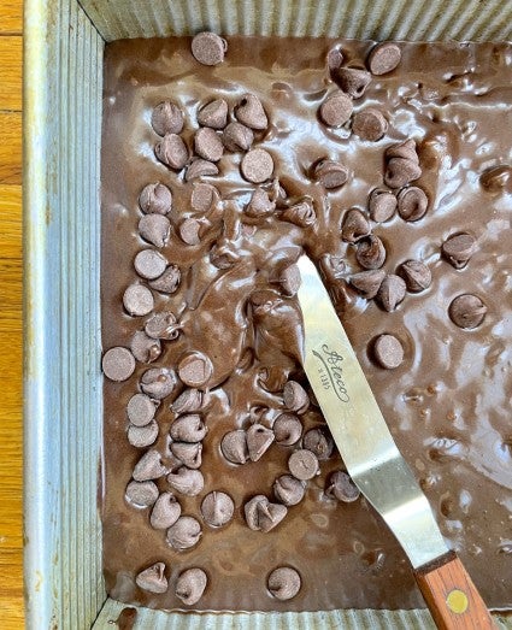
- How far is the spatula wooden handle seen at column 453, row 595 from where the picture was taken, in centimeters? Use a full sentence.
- The spatula wooden handle seen at column 453, row 595 sits 35.3 centimeters from the camera.
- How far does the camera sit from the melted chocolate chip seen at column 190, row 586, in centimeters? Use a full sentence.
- The melted chocolate chip seen at column 190, row 586 is at a depth of 39.4 centimeters.
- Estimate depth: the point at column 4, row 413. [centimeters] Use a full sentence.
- The distance from the camera to the point at column 4, row 413 is 42.1 centimeters.
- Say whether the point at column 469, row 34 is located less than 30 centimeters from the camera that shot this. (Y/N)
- N
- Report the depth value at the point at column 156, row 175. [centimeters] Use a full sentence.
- The point at column 156, row 175 sits 39.9 centimeters from the camera.
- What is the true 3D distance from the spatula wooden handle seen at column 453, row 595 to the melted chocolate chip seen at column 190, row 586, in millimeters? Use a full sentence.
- Taking depth into account, the spatula wooden handle seen at column 453, row 595 and the melted chocolate chip seen at column 190, row 586 are 96 millimeters apart.
